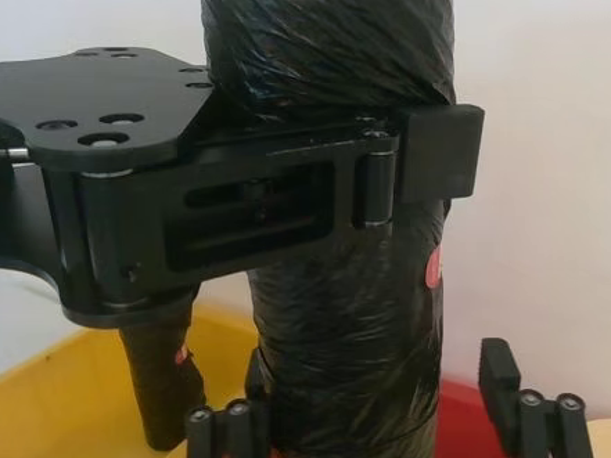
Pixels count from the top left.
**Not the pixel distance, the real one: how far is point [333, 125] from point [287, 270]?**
3.6 centimeters

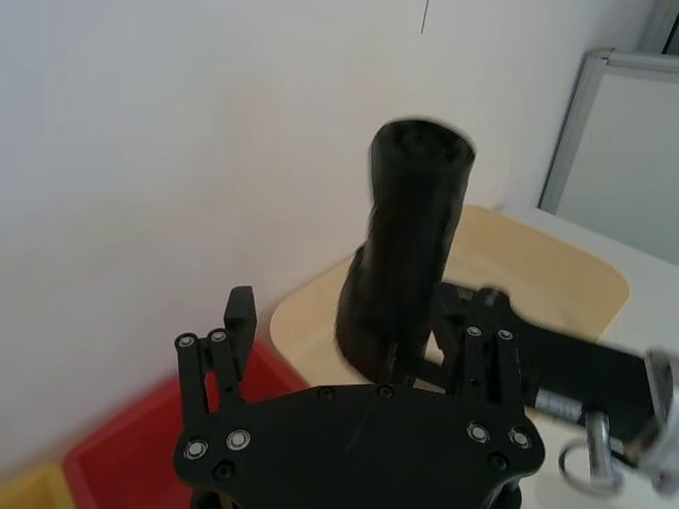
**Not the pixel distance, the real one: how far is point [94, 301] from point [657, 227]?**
86.7 centimeters

